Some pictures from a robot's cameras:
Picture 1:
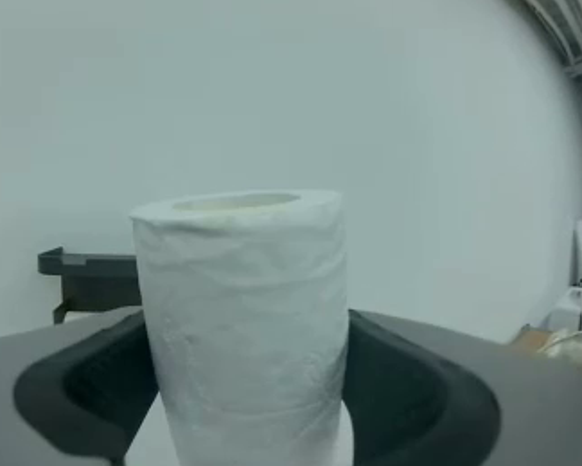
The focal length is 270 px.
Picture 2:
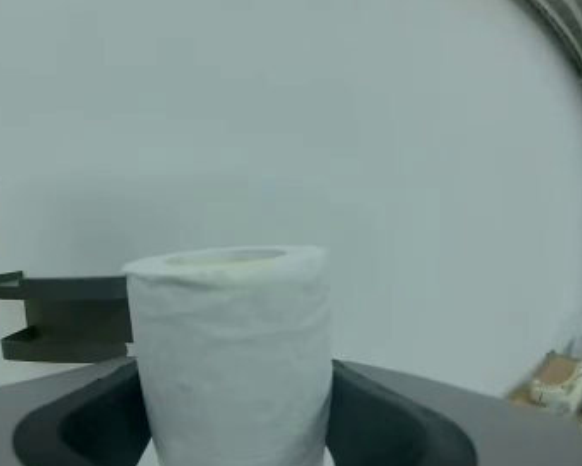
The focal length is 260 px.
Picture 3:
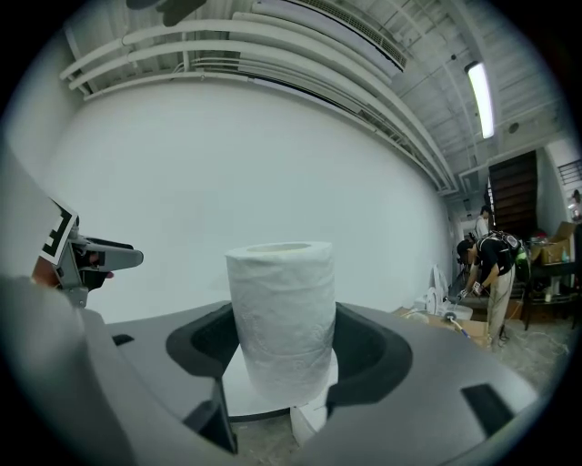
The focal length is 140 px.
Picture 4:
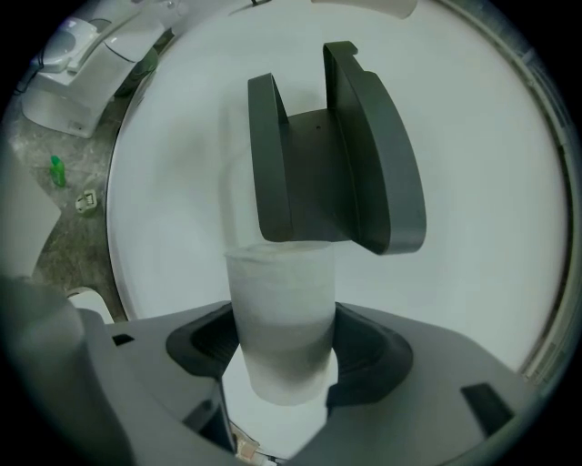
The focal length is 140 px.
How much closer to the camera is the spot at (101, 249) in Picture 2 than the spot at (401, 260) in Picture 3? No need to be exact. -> 82 cm
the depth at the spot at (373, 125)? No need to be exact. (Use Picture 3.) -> approximately 116 cm
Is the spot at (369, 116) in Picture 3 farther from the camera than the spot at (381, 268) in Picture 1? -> yes
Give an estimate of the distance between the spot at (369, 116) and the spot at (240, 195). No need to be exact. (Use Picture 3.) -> approximately 154 cm
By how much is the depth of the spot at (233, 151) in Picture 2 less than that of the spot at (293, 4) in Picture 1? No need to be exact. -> 11 cm
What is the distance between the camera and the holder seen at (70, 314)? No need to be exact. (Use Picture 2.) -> approximately 24 cm
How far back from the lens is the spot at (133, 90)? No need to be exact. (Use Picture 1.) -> approximately 33 cm
